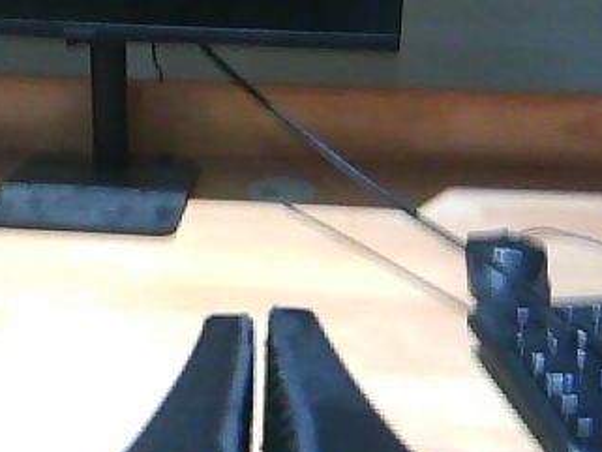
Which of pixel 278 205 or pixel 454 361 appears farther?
pixel 278 205

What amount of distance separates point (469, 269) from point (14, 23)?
0.439 m

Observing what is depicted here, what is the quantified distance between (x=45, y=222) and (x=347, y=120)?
365 mm

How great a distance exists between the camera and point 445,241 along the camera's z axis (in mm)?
808

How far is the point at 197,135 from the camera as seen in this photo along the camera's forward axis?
1004 mm

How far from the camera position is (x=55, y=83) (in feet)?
3.202

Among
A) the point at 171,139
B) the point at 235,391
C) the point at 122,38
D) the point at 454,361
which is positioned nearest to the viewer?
the point at 235,391

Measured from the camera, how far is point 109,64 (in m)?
0.896

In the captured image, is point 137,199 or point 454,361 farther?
point 137,199

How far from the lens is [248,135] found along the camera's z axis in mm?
1008

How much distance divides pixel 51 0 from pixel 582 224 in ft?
1.664

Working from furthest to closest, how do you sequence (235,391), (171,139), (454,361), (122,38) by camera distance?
(171,139) > (122,38) > (454,361) > (235,391)

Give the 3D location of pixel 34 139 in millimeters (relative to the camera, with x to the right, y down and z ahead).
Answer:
(-289, -94, 999)

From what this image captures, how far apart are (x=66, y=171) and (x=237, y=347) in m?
0.840

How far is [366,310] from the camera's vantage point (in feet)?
2.317

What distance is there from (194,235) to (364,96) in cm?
29.8

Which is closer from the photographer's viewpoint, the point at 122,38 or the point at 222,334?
the point at 222,334

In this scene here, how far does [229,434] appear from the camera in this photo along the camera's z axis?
90 millimetres

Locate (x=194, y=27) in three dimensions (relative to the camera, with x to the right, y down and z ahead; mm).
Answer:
(-89, -167, 766)

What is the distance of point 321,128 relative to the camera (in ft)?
3.329

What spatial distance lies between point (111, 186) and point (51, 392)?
0.337 meters

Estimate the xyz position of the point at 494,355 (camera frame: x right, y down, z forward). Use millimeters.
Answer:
(121, 80, 599)

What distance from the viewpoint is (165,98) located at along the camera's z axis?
986 millimetres
